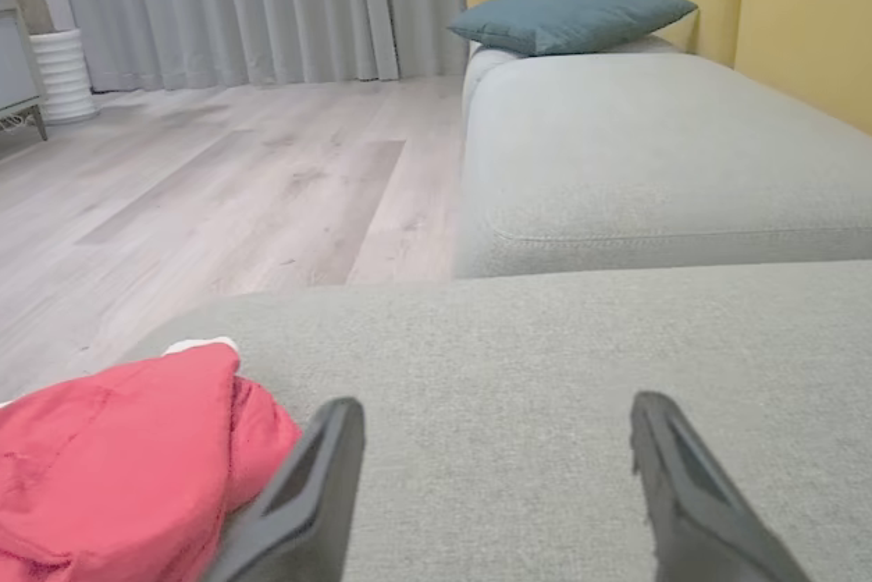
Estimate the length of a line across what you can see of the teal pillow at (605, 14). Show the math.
Real size: about 64.1 cm
Edge pixels: (449, 24), (694, 9)
Apparent size = sqrt((694 - 449)^2 + (24 - 9)^2) = 245 px
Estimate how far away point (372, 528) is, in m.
0.280
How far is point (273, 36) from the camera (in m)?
3.496
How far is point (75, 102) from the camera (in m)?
2.909
